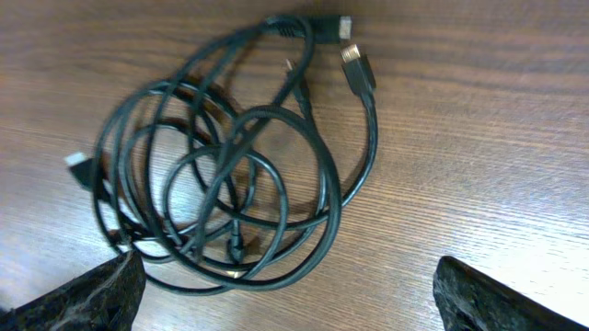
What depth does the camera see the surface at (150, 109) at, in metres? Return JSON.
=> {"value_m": 0.243}
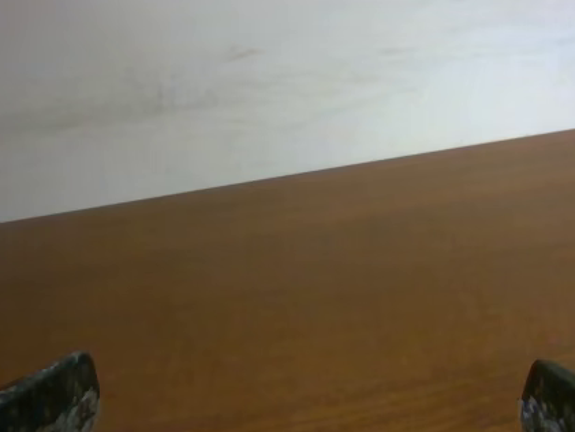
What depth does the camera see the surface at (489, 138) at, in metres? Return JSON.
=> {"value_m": 0.612}
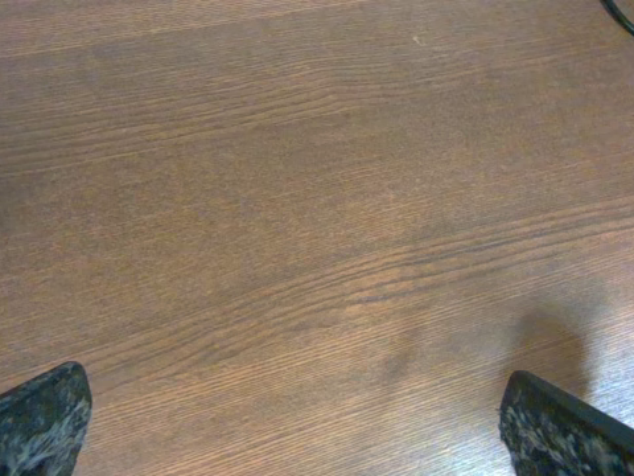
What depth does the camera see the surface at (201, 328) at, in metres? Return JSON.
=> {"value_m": 0.304}
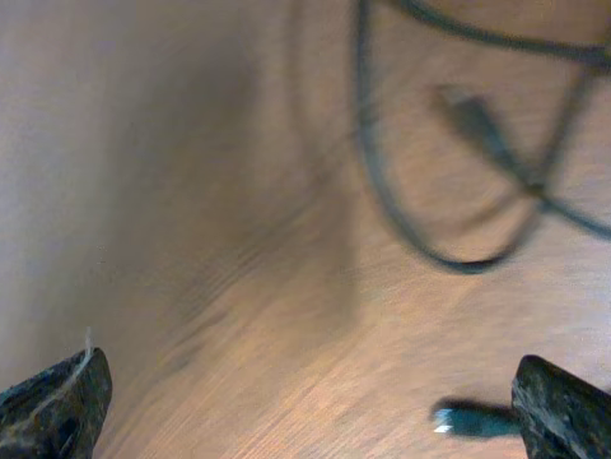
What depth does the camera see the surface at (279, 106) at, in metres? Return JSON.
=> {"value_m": 0.268}
